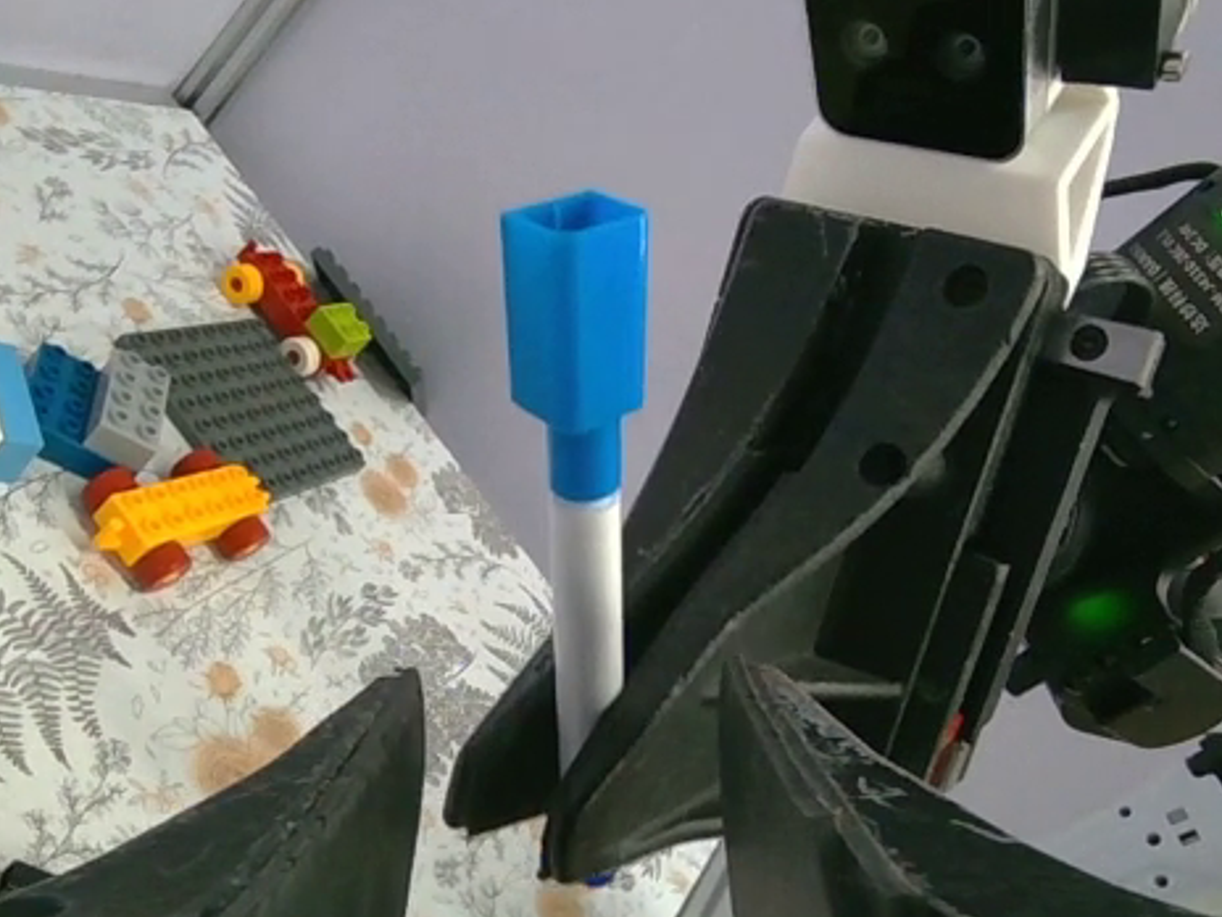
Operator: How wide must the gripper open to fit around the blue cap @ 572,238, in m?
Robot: 0.015 metres
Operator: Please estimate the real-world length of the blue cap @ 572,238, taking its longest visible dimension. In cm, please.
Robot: 3.5 centimetres
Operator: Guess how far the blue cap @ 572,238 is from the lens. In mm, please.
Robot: 119 millimetres
